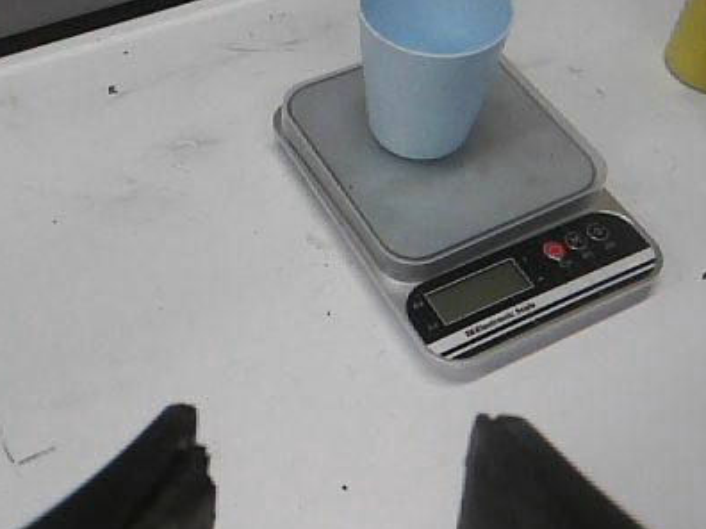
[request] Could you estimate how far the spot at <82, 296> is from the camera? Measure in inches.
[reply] 18.1 in
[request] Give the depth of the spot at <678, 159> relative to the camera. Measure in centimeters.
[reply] 53.8 cm
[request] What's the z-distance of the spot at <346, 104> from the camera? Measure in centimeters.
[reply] 50.0 cm
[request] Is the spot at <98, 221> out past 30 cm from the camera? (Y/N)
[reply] Y
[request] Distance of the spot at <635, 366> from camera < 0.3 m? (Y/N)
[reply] N
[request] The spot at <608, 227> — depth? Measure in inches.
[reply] 18.7 in
